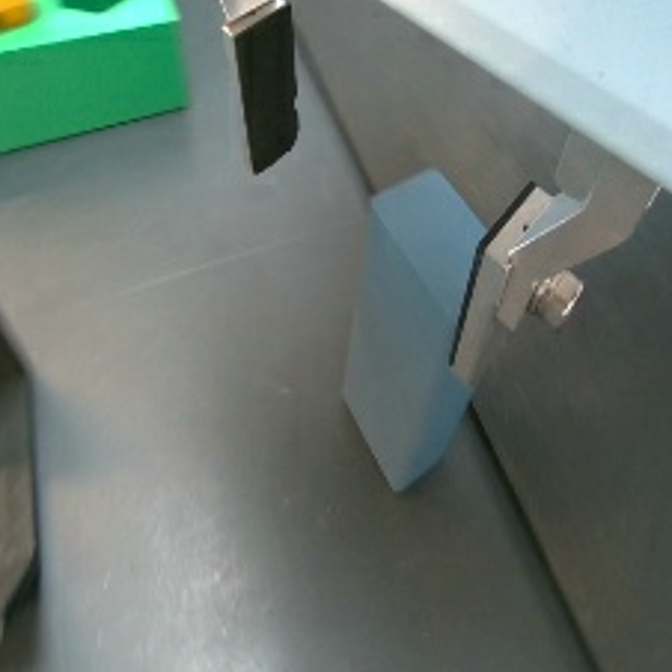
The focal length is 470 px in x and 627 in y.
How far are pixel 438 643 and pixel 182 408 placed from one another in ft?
0.470

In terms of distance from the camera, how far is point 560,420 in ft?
0.692

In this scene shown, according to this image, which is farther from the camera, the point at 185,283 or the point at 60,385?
the point at 185,283

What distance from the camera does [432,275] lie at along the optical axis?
15.0cm

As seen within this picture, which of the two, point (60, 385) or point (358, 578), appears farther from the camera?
point (60, 385)

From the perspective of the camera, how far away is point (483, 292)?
12.0 centimetres

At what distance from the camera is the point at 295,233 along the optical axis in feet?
0.958

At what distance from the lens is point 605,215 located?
0.289ft

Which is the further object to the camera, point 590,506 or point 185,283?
point 185,283

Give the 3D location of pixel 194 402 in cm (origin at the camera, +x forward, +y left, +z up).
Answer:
(23.4, 7.1, -2.5)

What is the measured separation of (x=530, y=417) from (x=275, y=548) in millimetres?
127

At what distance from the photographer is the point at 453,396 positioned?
18.0cm

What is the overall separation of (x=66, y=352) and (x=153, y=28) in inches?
6.54

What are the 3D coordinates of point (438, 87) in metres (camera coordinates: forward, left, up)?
(0.281, -0.063, 0.114)

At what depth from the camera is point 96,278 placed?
263 millimetres

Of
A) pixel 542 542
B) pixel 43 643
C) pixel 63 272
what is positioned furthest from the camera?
pixel 63 272

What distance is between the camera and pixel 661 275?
7.61 inches

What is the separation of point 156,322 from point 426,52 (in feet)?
0.678

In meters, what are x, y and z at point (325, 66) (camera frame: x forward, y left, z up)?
(0.353, 0.008, 0.155)

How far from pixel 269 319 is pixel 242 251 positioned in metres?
0.042

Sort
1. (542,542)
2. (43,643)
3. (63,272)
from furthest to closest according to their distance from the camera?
(63,272)
(542,542)
(43,643)

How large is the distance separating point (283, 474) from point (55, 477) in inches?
4.08

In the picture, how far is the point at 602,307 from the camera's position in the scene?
206mm
